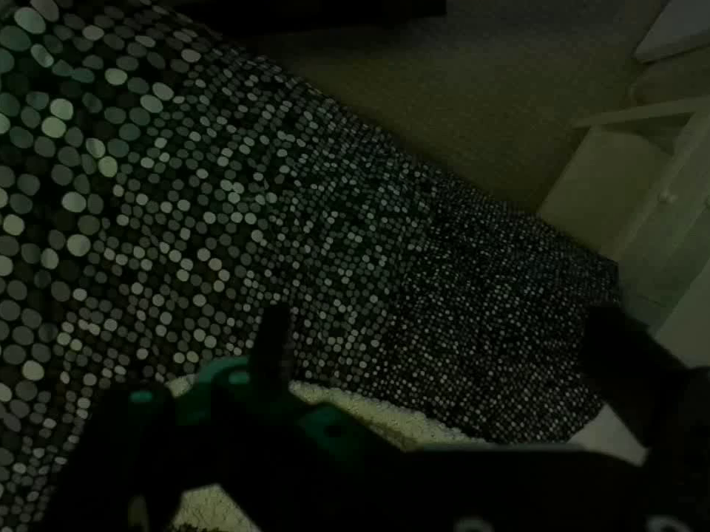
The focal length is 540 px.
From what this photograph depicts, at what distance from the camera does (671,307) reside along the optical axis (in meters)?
0.662

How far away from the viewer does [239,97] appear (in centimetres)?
59.6

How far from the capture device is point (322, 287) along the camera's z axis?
58.1 centimetres

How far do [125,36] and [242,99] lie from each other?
0.134 m

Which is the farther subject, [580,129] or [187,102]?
[580,129]

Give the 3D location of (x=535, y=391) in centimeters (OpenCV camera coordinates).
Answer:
(19.4, 13.6, 59.6)

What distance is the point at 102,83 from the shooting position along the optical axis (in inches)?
21.36

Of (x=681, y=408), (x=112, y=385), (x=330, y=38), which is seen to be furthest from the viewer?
(x=330, y=38)

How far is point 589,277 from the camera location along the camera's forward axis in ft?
2.275

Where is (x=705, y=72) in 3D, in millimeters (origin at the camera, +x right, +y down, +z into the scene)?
(633, -352, 1013)

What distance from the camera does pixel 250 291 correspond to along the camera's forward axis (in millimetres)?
565

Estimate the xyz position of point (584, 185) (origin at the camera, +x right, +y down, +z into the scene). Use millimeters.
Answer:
(494, -175, 1194)

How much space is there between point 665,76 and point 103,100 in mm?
1094

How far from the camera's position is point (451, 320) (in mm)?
596

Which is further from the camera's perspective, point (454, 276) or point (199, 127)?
point (454, 276)

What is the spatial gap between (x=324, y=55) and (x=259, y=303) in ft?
2.867

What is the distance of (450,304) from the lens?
0.602m

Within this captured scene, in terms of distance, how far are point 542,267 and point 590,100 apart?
792 mm

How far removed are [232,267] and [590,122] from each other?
991 millimetres

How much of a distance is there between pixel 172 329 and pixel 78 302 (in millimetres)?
101

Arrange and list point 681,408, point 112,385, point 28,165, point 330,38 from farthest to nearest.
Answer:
point 330,38
point 112,385
point 28,165
point 681,408

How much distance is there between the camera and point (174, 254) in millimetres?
555

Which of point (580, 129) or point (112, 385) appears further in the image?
point (580, 129)
